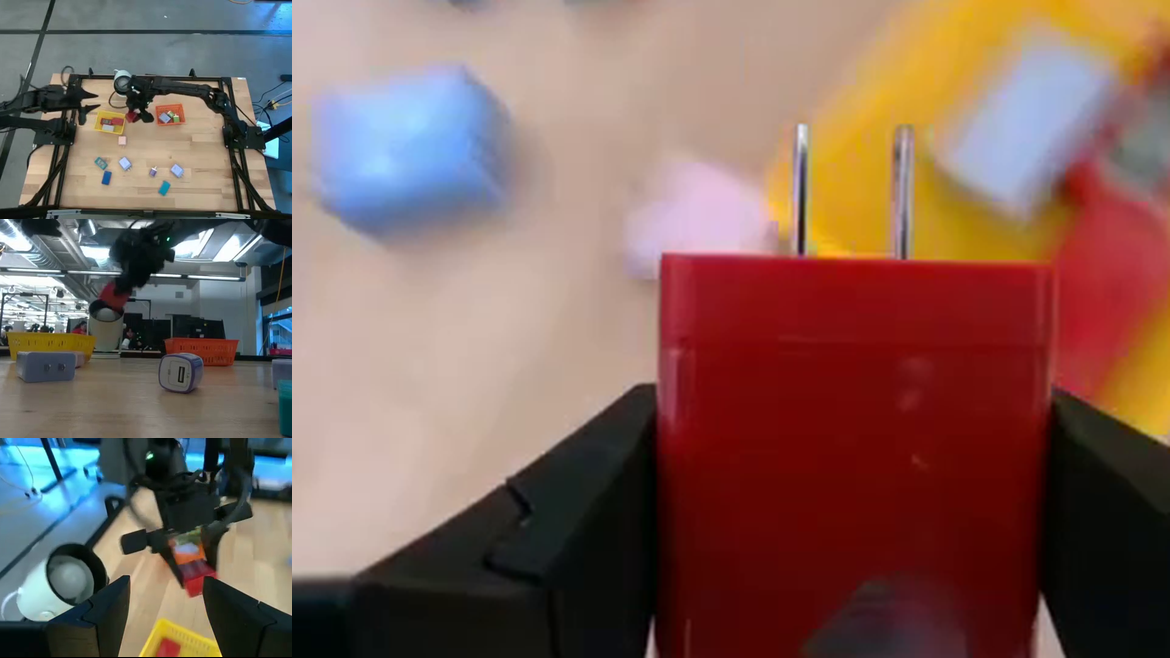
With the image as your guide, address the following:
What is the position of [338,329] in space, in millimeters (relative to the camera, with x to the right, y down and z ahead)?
(-139, 0, 290)

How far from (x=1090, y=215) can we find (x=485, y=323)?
0.664ft

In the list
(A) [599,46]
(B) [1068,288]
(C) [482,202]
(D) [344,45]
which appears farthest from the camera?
(D) [344,45]

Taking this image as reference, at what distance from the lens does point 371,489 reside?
0.27 metres

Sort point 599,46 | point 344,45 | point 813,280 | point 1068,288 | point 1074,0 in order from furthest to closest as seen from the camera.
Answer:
point 344,45 > point 599,46 > point 1074,0 > point 1068,288 > point 813,280

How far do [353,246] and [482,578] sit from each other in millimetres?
273

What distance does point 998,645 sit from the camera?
0.283 ft

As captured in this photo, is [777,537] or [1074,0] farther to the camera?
[1074,0]

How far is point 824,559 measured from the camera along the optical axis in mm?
85

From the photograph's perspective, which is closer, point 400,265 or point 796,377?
point 796,377

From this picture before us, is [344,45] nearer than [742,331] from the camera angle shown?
No

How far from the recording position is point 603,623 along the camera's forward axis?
3.01 inches

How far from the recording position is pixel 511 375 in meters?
0.27

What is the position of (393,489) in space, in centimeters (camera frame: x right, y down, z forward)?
(-11.0, 5.2, 26.6)

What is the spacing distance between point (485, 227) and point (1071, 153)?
20.4 centimetres

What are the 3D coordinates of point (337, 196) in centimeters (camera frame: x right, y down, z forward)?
(-13.4, -4.6, 27.5)

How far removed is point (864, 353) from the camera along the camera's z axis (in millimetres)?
83

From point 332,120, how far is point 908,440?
0.27 meters

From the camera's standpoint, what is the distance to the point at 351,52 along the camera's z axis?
0.33 meters

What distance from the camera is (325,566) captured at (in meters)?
0.26

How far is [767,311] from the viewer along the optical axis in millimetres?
83

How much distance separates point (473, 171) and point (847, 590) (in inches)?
8.84

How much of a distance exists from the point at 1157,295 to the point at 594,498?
0.20 m
